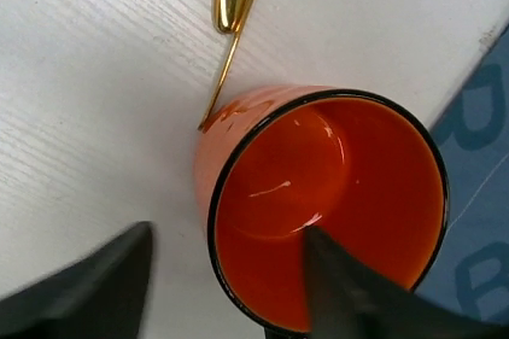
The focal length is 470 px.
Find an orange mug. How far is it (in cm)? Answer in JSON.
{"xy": [293, 157], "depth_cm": 23.3}
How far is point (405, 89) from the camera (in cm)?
24.2
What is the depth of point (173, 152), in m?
0.226
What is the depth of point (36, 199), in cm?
21.9
